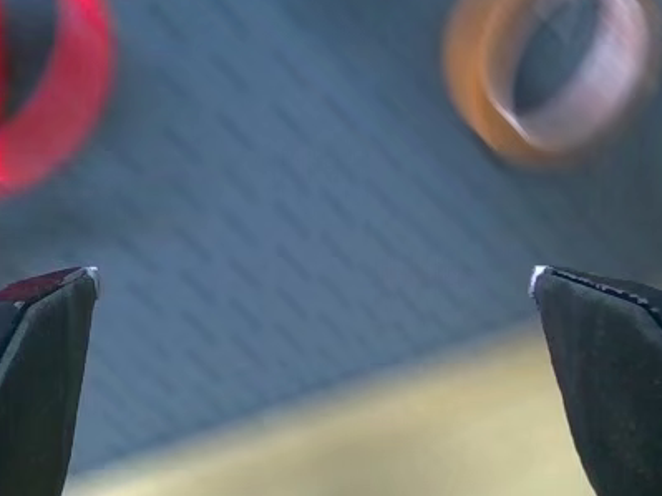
Looking at the spot at pixel (289, 435) and the spot at pixel (407, 120), the camera sits closer to the spot at pixel (407, 120).
The distance of the spot at pixel (399, 390) from the spot at pixel (394, 307) is about 6.2cm.
From the viewpoint of this photo, the spot at pixel (472, 297) is 39.1cm away.
Seen from the camera, the spot at pixel (399, 390) lies at a depth of 39.9cm.
From the viewpoint of this photo, the spot at pixel (515, 208) is 36.8cm away.
From where the picture was taken, the spot at pixel (394, 307) is about 36.6cm away.
The scene depth at the spot at pixel (523, 85) is 32.4cm.
